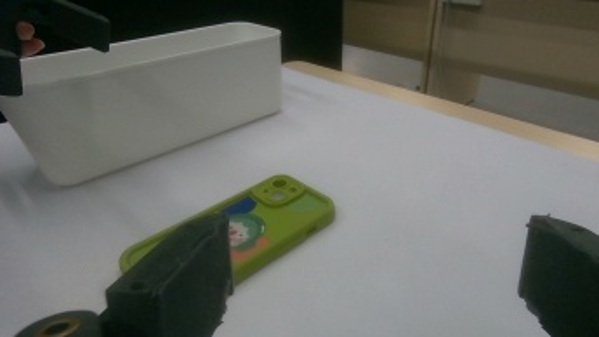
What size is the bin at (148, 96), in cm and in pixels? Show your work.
True span ≈ 26.3 cm
Opposite edges: (14, 128), (280, 75)
Span in pixels = √((280 − 14)² + (128 − 75)²) = 271 px
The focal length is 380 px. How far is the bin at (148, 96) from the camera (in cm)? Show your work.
Depth = focal length × true span / span in pixels = 380 × 26.3 / 271 = 36.9 cm
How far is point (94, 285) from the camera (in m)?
0.259
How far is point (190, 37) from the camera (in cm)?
48.1
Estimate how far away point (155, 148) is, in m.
0.395
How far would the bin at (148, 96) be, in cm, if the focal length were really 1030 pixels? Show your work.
Depth = focal length × true span / span in pixels = 1030 × 26.3 / 271 = 100.0 cm
